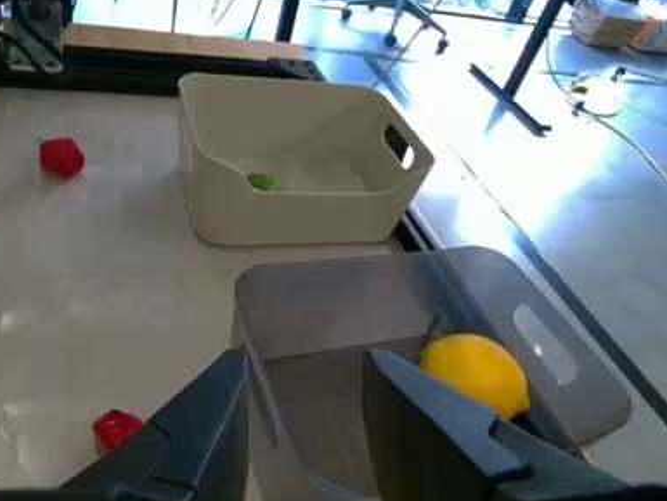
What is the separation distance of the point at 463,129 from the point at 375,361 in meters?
2.934

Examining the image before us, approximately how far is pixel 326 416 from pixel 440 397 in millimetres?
276

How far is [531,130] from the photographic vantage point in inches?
121.48

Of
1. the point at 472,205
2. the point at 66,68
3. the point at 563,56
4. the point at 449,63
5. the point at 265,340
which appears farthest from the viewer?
the point at 563,56

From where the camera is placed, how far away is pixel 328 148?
56.4 centimetres

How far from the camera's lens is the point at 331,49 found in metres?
3.246

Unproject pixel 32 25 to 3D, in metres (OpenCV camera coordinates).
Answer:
(-0.323, -0.243, 0.574)

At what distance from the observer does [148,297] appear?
37.9cm

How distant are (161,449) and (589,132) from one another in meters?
3.554

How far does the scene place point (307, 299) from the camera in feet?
1.134

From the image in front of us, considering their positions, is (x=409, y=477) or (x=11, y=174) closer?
(x=409, y=477)

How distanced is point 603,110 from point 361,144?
3.449 meters

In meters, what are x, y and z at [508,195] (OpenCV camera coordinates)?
(0.728, -0.231, 2.491)

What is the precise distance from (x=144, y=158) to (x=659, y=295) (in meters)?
2.196

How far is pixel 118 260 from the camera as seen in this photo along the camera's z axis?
39.7 centimetres

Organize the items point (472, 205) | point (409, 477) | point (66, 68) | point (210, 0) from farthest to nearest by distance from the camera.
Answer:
point (210, 0) > point (472, 205) > point (66, 68) > point (409, 477)

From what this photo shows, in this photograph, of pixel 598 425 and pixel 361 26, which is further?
pixel 361 26

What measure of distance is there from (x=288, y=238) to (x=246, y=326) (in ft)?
0.574

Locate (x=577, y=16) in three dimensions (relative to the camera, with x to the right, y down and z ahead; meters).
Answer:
(1.834, -1.776, 4.589)

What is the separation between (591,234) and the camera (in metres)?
2.415

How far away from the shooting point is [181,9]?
9.485ft

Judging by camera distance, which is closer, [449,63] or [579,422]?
[579,422]

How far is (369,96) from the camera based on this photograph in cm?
54.0
